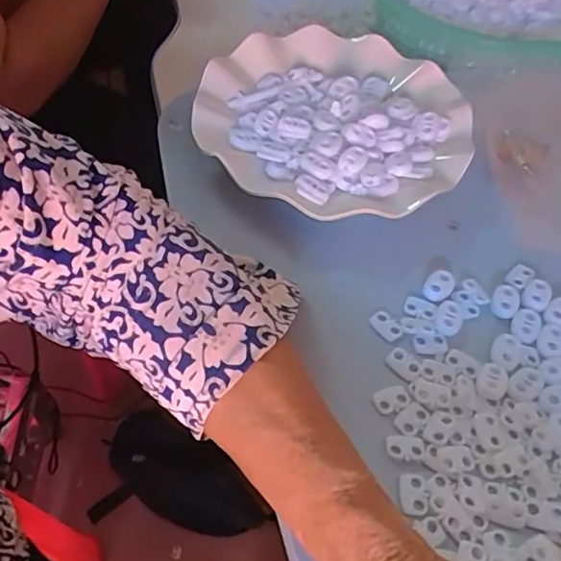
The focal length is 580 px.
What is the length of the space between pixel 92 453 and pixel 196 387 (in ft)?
2.761

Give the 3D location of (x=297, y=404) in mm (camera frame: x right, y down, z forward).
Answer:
(7, 52, 241)

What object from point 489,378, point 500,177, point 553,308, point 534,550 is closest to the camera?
point 534,550

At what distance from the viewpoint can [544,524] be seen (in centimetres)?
26.3

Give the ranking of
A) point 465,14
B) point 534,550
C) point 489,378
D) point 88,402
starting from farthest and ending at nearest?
point 88,402 > point 465,14 > point 489,378 > point 534,550

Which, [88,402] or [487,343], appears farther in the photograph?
[88,402]

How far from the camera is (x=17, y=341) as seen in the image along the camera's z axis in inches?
36.34

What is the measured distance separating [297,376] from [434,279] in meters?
0.128

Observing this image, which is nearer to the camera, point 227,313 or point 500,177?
point 227,313

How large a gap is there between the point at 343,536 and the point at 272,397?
0.197ft

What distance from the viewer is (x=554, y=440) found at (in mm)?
287

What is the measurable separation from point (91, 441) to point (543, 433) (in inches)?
34.47

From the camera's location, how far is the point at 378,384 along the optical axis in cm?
30.1

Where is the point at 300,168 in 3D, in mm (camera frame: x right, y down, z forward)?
(12, -70, 363)

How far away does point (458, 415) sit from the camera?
29.2 centimetres

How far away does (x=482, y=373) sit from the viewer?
1.008ft

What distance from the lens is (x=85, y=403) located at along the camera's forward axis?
103.9 cm

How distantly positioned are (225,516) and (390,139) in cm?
72.5

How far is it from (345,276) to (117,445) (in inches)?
31.12

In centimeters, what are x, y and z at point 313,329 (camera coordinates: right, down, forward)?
(1.8, 2.8, 32.1)

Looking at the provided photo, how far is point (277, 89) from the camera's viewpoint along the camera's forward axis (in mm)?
412

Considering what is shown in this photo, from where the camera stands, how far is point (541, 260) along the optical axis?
359 millimetres

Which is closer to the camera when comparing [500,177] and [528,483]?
[528,483]
